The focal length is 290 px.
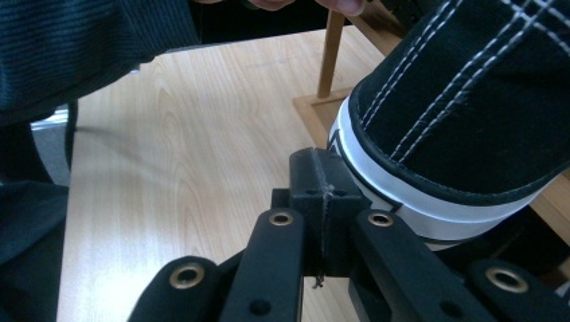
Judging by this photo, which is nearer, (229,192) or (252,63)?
(229,192)

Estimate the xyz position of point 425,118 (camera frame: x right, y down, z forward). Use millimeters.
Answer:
(59, -18, 121)

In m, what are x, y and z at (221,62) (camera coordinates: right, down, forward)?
(-0.108, -0.171, 0.500)

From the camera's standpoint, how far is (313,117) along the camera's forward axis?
1.361 feet

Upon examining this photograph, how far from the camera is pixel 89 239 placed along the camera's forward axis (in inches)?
12.03

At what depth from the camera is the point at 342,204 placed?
0.082 m

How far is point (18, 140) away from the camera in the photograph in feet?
1.420

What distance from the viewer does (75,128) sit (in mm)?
397

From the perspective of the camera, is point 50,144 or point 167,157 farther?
point 50,144

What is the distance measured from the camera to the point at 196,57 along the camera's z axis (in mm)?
506

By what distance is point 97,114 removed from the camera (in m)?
0.414

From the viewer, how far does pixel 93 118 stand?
0.409 meters

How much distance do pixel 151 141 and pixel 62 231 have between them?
14.4 cm

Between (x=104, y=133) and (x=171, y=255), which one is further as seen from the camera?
(x=104, y=133)

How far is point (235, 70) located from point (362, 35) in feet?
0.864

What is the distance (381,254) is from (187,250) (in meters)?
0.279

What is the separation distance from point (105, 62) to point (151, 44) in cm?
4.3

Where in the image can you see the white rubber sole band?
[403, 195]
